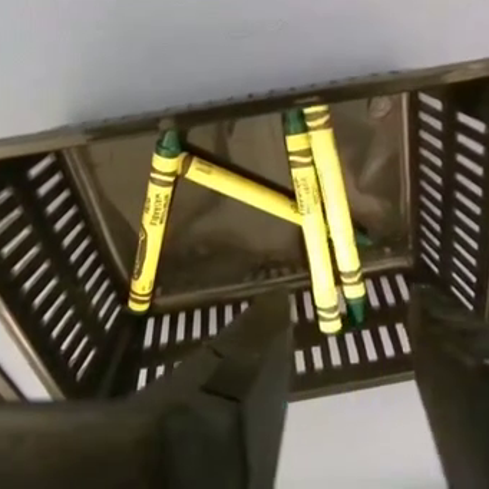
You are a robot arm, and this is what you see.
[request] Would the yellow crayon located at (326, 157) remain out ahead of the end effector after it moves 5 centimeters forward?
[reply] Yes.
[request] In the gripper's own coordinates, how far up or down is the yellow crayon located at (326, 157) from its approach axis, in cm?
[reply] 2.2 centimeters up.
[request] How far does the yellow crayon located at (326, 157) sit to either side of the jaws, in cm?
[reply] 0.5 centimeters to the left.
